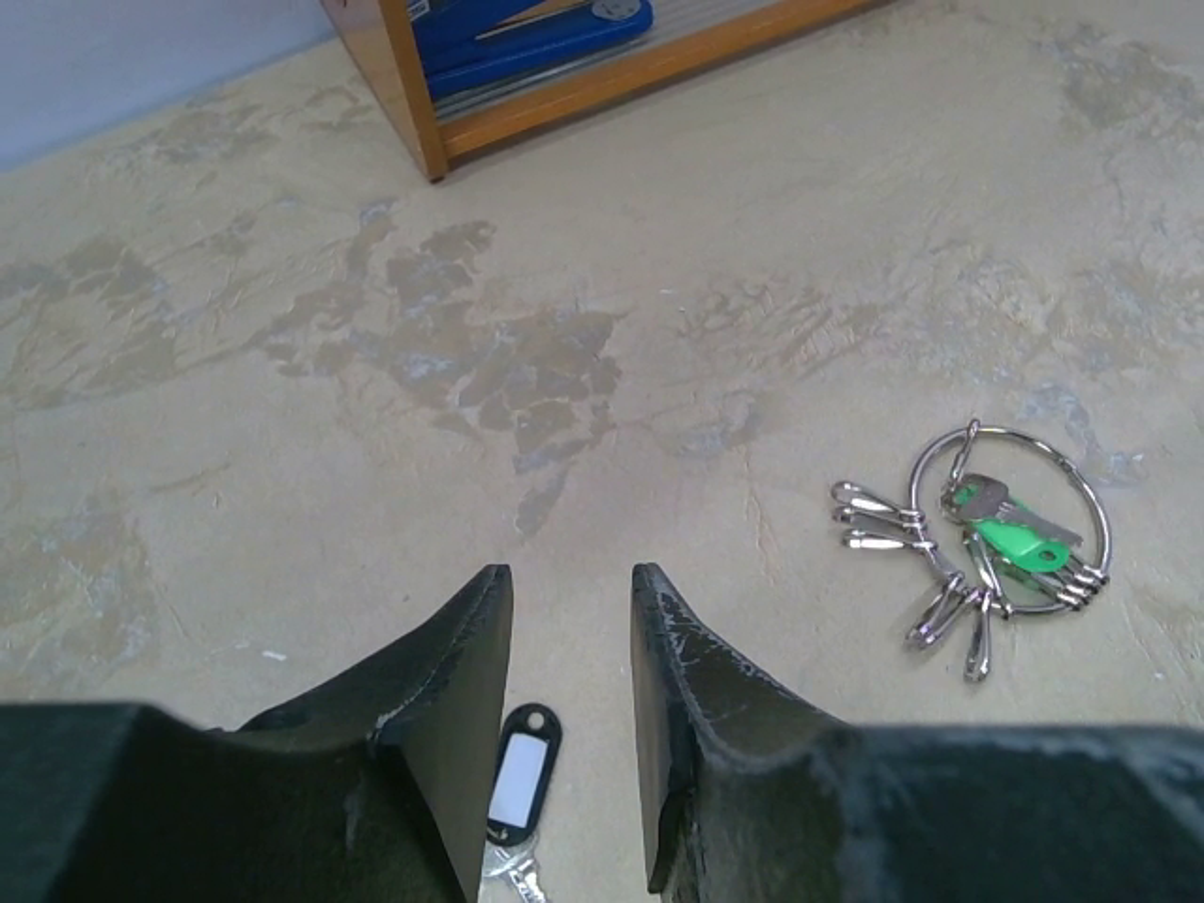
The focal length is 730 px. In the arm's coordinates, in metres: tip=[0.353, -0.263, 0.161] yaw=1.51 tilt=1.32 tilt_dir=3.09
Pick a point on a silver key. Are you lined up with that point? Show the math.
Silver key: pixel (992, 503)
Where the gripper would land if it went straight down: (594, 703)
Offset right in the picture ≈ 0.167 m
Offset up in the picture ≈ 0.079 m
Picture right, in the arm's axes = (cos(yaw), sin(yaw)) = (cos(1.51), sin(1.51)) = (0.061, 0.998)
Picture up, in the arm's axes = (-sin(yaw), cos(yaw)) = (-0.998, 0.061)
Move = offset right · picture right + offset up · picture up = 0.167 · (0.061, 0.998) + 0.079 · (-0.998, 0.061) = (-0.069, 0.171) m
Target = tip + move = (0.353, -0.263) + (-0.069, 0.171) = (0.284, -0.092) m
Length of the move = √((-0.069)² + 0.171²) = 0.184 m
Lined up (within 0.02 m)? 0.184 ≥ 0.02, so no
